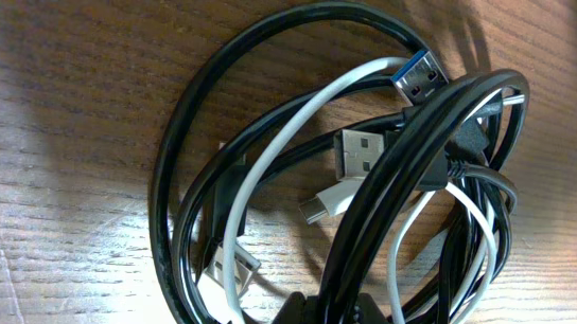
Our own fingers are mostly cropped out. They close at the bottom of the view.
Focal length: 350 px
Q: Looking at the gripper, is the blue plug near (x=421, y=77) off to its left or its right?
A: right
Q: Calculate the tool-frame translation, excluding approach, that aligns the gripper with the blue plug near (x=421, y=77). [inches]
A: right: 1.1 inches, up: 2.2 inches
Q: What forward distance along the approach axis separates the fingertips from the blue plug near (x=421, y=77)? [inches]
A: 1.6 inches
